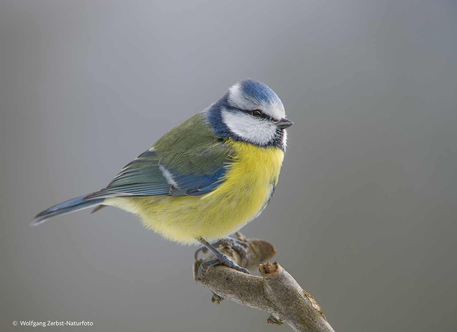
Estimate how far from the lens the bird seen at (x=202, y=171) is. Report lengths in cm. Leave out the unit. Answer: 20.3
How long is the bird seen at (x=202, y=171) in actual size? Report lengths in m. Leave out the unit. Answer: 0.110
